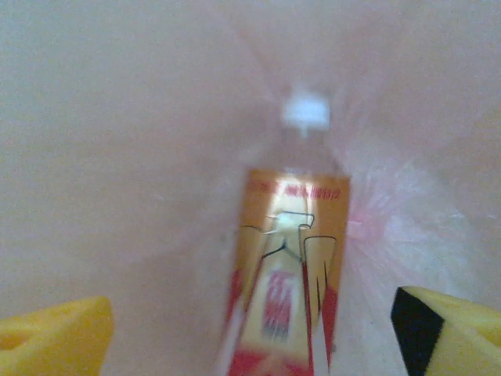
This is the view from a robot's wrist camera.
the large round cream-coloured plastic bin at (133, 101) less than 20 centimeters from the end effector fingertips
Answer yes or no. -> no
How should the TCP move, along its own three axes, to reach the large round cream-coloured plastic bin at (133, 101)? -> 11.0 centimeters to the left, 2.1 centimeters up and 22.1 centimeters forward
